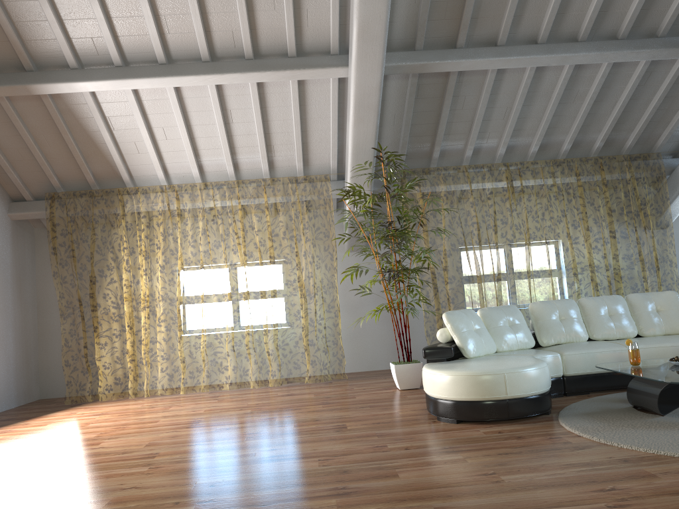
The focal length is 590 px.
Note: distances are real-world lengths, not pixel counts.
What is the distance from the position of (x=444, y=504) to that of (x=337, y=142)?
5208mm

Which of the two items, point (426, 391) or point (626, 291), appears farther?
point (626, 291)

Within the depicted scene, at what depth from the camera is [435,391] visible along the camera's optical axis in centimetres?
430

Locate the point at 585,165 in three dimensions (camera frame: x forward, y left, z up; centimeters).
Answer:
(1255, -526, 190)

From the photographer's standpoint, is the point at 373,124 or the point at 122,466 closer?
the point at 122,466

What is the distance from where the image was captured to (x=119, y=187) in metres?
7.44

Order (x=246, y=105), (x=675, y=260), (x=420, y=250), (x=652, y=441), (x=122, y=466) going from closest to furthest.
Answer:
(x=652, y=441) → (x=122, y=466) → (x=420, y=250) → (x=246, y=105) → (x=675, y=260)

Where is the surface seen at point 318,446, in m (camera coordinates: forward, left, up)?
(3.82, 0.14, -1.25)

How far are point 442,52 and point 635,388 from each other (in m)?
3.69

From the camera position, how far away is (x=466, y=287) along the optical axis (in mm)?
12696

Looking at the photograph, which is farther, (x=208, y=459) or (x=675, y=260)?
(x=675, y=260)

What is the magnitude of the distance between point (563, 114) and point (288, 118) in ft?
10.8

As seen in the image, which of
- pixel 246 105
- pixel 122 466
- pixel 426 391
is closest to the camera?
pixel 122 466

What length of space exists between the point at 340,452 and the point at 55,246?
2369cm

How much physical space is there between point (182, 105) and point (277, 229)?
8.31 meters

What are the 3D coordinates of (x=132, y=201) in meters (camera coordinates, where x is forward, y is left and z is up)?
(15.79, 5.55, 1.43)

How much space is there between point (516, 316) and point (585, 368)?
2.48ft

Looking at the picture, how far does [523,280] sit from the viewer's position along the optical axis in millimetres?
11852

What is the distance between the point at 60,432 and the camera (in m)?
5.11

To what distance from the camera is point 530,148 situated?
7536 millimetres

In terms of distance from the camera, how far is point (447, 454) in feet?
11.0

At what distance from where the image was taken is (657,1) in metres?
5.82

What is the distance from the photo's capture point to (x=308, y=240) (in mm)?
13968
